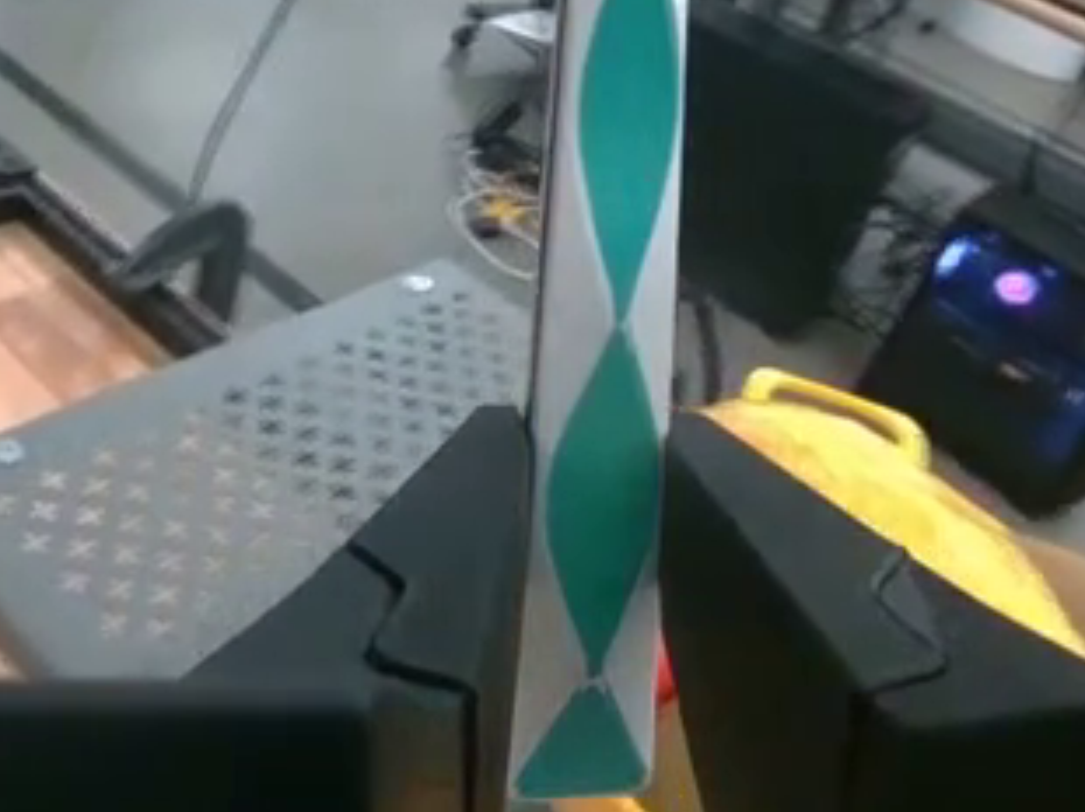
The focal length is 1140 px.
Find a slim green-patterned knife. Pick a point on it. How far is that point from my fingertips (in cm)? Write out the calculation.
Where the fingertips would meet: pixel (612, 453), depth ≈ 10.9 cm
Slim green-patterned knife: pixel (614, 148), depth ≈ 9.7 cm
Ahead = object depth - fingertip depth = 9.7 - 10.9 = -1.2 cm
Right of the fingertips ≈ -0.1 cm
Down from the fingertips ≈ -2.8 cm
Total distance = sqrt(ahead^2 + right^2 + down^2) = sqrt((-1.2)^2 + (-0.1)^2 + (-2.8)^2) = 3.0 cm
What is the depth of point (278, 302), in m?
2.172
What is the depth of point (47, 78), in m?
2.654
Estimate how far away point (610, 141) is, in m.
0.097
